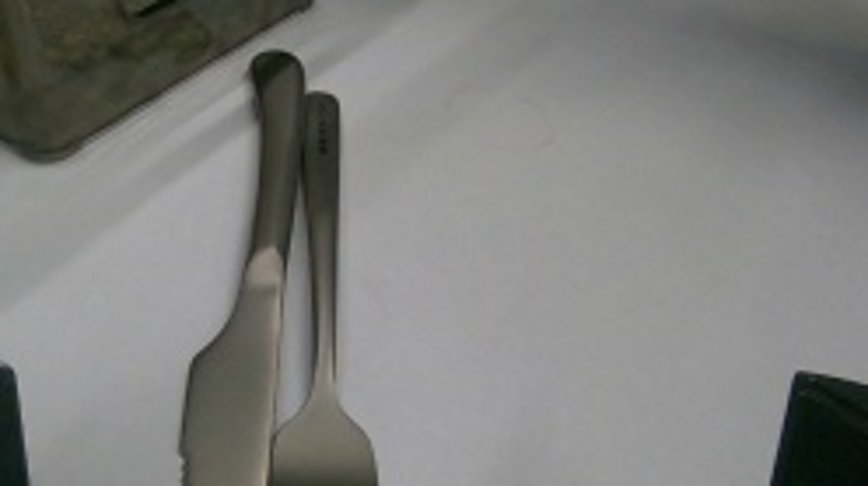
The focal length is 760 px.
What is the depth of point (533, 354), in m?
0.20
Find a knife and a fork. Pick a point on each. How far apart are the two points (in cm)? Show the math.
Knife: at (232, 372), depth ≈ 18.1 cm
Fork: at (320, 480), depth ≈ 16.4 cm
Difference across the image ≈ 3.1 cm
Depth difference = 18.1 − 16.4 = 1.7 cm
Distance = √(difference across the image² + depth difference²) = √(3.1² + 1.7²) = 3.5 cm
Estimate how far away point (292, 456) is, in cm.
16.7
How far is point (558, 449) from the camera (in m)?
0.18
